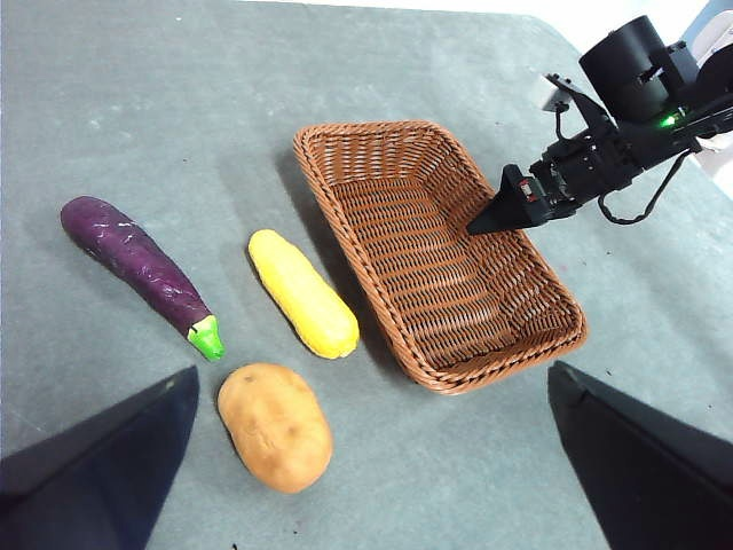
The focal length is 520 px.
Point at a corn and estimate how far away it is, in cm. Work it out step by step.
Position in the image: (302, 292)
Endpoints: (280, 311), (322, 276)
Apparent size = sqrt((322 - 280)^2 + (311 - 276)^2) = 55 px
Actual size: about 4.5 cm
Depth = focal length * actual size / apparent size = 520 * 4.5 / 55 = 42.5 cm
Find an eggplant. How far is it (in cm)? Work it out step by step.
Position in the image: (141, 273)
Endpoints: (70, 202), (218, 332)
Apparent size = sqrt((218 - 70)^2 + (332 - 202)^2) = 197 px
Actual size: about 15.5 cm
Depth = focal length * actual size / apparent size = 520 * 15.5 / 197 = 40.9 cm
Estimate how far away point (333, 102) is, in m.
0.659
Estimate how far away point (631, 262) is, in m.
0.656
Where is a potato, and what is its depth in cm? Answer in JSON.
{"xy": [275, 426], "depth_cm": 33.0}
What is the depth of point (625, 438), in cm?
9.9
